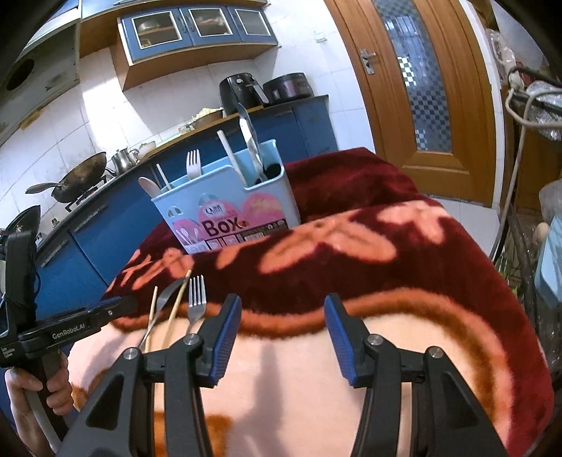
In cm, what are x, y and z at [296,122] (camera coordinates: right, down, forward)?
(8.5, -70.5, 111.0)

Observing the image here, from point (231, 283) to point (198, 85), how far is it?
149.6 cm

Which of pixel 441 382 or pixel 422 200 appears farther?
pixel 422 200

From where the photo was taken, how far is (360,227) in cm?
22.2

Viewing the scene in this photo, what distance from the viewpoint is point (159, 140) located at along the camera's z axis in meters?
1.022

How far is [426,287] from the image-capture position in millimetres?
135

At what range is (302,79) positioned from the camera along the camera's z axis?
44.33 inches

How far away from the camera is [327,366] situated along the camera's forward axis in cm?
12.0

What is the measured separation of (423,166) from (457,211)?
371 mm

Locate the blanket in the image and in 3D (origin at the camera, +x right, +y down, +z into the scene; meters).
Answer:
(386,266), at (0.089, 0.020, 0.168)

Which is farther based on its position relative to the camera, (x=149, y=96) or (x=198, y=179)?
(x=149, y=96)

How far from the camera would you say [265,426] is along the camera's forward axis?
0.315 ft

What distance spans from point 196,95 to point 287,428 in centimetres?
159.0

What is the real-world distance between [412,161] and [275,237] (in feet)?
4.493

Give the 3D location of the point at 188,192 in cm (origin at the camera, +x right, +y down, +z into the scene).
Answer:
(-11.8, -6.5, 25.0)

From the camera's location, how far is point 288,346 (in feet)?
0.463

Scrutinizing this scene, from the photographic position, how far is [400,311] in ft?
0.428

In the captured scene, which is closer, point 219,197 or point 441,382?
point 441,382
